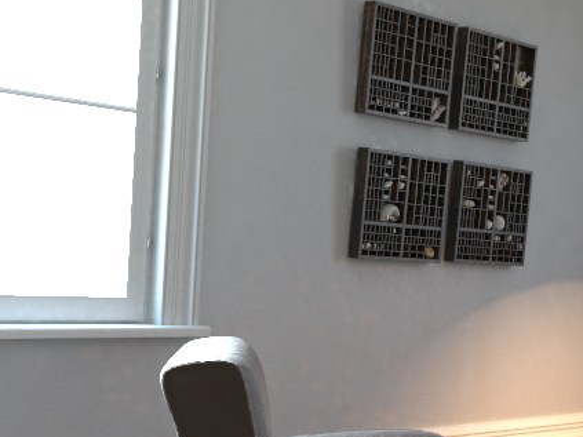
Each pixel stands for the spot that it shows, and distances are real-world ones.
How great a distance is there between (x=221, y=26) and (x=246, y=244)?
0.74 meters

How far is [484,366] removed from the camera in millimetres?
5151

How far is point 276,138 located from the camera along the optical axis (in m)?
4.35

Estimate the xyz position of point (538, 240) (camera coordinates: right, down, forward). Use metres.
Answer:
(1.10, 0.10, 5.39)

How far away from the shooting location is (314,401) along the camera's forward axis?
4496mm

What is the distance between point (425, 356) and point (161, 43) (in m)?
1.68

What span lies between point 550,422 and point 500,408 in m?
0.36

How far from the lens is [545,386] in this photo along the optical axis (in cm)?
545

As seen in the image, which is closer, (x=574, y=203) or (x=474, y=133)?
(x=474, y=133)

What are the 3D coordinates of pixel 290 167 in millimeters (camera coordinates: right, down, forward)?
(-2, -180, 4394)

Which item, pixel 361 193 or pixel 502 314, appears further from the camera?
pixel 502 314

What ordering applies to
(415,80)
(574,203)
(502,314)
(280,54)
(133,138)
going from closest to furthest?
1. (133,138)
2. (280,54)
3. (415,80)
4. (502,314)
5. (574,203)

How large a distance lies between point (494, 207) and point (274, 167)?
3.80 feet

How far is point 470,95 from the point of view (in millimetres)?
4953

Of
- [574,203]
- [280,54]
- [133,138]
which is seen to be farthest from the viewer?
[574,203]

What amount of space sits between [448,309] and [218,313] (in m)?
1.19

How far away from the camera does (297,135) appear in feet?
14.5

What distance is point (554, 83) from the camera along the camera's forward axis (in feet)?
17.9

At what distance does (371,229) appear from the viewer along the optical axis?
15.1 feet

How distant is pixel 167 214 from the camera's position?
403cm

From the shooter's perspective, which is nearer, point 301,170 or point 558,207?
point 301,170

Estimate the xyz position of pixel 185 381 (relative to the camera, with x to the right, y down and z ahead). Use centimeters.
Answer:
(-23, 35, 268)

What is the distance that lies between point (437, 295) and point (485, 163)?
2.04ft
